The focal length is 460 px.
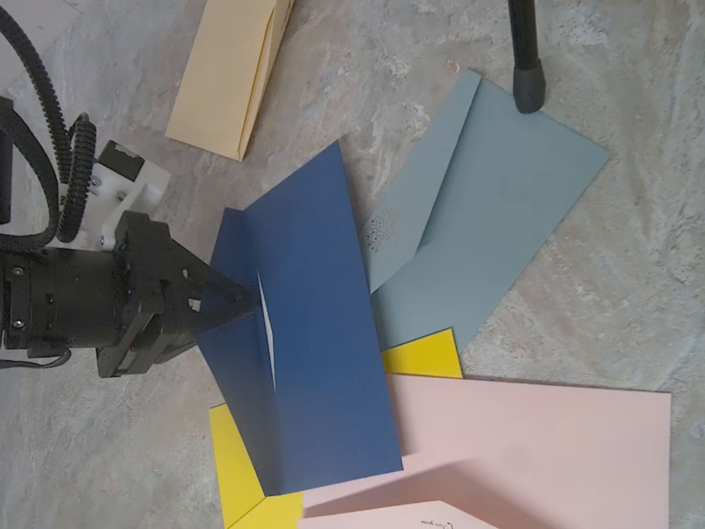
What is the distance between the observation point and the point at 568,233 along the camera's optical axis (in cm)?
26.5

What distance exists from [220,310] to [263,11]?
0.26 metres

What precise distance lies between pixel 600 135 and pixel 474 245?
3.63 inches

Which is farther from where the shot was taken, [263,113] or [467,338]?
[263,113]

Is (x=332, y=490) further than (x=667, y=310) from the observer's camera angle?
Yes

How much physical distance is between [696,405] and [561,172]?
0.14 m

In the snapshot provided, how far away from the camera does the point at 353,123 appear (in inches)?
14.45

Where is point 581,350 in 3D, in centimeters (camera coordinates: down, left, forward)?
(4.6, -13.0, 24.7)

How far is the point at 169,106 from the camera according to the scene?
496 millimetres

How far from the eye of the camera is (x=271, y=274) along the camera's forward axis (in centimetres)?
37.6

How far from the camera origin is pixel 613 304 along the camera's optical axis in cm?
24.4

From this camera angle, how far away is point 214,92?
45.9cm

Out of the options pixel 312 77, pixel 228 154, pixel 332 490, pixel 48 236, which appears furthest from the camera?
pixel 228 154

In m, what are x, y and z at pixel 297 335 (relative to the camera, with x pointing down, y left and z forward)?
(0.052, 0.042, 0.349)

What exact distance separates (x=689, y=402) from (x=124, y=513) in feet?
1.52

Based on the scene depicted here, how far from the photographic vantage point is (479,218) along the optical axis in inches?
11.64

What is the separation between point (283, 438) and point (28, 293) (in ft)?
0.59

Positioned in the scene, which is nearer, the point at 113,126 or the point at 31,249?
the point at 31,249

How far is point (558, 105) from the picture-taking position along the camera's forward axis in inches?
11.22

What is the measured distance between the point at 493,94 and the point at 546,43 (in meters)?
0.04

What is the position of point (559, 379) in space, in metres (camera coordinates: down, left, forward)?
(0.062, -0.120, 0.251)

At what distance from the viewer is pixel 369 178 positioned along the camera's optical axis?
0.35 m

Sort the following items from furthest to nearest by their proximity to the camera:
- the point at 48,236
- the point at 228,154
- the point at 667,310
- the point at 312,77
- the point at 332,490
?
the point at 228,154 > the point at 312,77 > the point at 332,490 > the point at 48,236 > the point at 667,310
